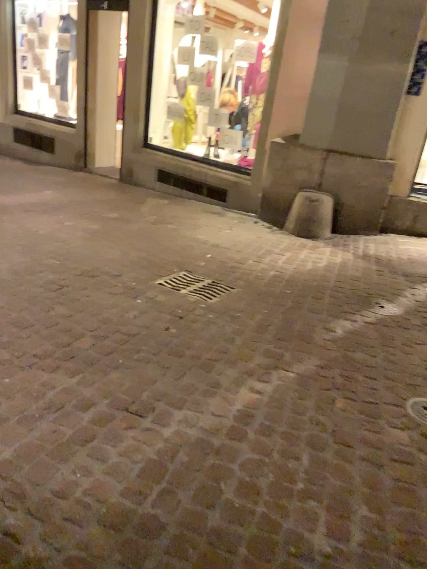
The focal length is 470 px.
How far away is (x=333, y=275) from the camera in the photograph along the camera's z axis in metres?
3.65

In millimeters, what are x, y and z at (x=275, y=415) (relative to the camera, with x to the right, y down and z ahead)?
(267, 583, 2010)

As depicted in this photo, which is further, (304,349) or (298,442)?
(304,349)

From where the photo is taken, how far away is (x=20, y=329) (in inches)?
98.7

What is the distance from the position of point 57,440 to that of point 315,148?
3.78 meters

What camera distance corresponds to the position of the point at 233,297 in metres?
3.14

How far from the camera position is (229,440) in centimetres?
183

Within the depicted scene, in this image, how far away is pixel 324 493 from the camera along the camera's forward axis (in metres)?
1.63

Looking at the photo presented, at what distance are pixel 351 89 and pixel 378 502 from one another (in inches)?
148

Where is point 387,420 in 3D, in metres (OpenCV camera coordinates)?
(0.75, 0.61, 2.05)

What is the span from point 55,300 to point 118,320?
0.45 metres

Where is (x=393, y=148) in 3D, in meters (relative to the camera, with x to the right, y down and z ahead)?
(1.71, -1.22, 4.48)

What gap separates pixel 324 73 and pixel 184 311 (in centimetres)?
291

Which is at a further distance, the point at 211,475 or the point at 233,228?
the point at 233,228

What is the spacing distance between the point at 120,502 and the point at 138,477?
12 cm

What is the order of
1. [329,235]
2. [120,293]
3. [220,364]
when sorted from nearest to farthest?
[220,364]
[120,293]
[329,235]

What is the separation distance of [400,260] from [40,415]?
3251 mm

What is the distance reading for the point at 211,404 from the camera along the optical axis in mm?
2037

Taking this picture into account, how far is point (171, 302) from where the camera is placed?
3.00 metres

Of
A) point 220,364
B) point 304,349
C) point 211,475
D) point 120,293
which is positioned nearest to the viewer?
point 211,475

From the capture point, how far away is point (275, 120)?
4.94 m

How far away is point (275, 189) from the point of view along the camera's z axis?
16.3ft
